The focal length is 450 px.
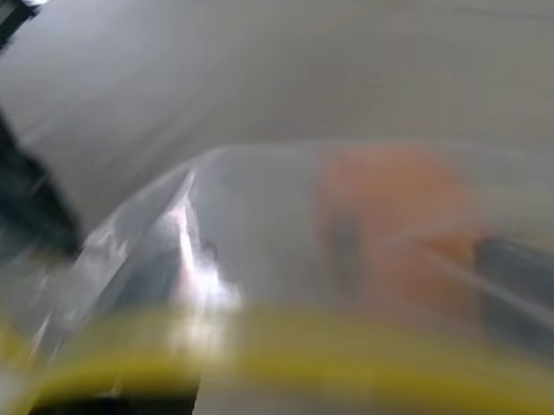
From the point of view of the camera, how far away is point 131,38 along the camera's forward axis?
38.2 centimetres

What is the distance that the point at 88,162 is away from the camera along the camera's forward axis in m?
0.269

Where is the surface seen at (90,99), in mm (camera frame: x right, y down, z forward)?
(-136, -79, 331)

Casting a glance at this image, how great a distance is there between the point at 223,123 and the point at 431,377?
0.172 metres

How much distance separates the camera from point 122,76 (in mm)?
339

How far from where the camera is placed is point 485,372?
10.2 cm

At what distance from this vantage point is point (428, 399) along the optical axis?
11.2cm

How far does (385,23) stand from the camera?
0.252 meters

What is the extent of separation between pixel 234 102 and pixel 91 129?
0.107 metres

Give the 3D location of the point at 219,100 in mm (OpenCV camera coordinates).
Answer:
(-33, -62, 261)

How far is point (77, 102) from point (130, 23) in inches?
4.57

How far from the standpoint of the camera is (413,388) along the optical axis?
11.4cm

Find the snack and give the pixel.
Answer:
(399, 217)

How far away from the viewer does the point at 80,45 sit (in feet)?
1.367
